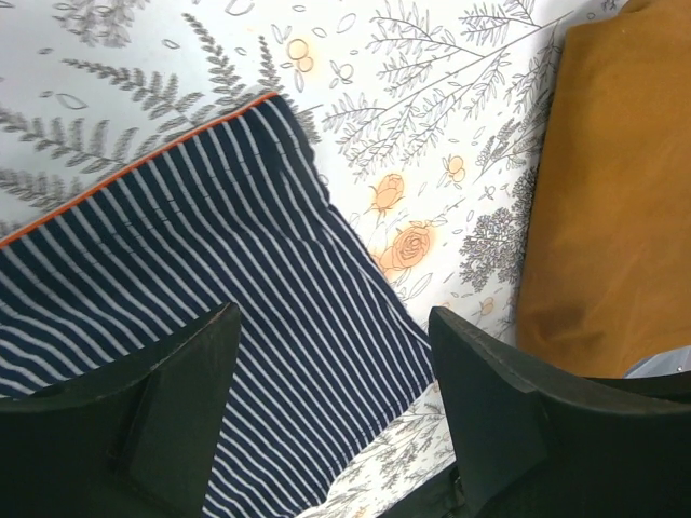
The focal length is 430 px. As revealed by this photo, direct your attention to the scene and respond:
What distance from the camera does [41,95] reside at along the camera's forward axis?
0.141 metres

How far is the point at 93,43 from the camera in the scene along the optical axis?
0.463ft

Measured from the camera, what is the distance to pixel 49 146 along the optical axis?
14.7 cm

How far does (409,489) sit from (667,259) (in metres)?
0.285

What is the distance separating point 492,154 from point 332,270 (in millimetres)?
117

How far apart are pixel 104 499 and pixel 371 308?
0.192 m

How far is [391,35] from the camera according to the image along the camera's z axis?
0.188 m

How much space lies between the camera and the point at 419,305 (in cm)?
27.2

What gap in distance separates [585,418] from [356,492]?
31.8 cm

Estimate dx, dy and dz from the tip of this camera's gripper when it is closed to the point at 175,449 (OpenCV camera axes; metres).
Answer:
(-0.034, 0.023, -0.057)

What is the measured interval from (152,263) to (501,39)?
7.98 inches

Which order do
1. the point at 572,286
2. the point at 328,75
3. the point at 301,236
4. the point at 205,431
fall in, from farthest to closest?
1. the point at 572,286
2. the point at 301,236
3. the point at 328,75
4. the point at 205,431

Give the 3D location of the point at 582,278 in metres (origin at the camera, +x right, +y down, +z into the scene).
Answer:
(0.162, 0.011, 0.278)

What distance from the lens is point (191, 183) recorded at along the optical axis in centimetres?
17.4

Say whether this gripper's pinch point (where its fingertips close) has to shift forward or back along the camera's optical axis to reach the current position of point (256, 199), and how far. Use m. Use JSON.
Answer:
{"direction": "forward", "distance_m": 0.039}

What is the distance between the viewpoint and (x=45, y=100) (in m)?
0.142

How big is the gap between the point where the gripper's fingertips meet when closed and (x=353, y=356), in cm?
11.9

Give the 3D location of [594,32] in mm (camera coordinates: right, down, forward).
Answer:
(127, -114, 207)

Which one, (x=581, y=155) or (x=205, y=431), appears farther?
(x=581, y=155)

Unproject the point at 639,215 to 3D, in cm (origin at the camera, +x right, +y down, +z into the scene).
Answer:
(19.8, -3.1, 27.4)

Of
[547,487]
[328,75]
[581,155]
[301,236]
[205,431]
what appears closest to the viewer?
[547,487]

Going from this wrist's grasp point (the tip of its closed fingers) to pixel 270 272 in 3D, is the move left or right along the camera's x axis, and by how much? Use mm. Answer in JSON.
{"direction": "left", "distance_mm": 31}

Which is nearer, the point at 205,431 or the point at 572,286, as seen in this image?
the point at 205,431

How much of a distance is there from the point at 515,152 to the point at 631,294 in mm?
158

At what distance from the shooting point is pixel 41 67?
0.138 m

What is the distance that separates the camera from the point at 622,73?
0.212 m

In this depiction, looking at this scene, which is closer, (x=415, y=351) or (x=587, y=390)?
(x=587, y=390)
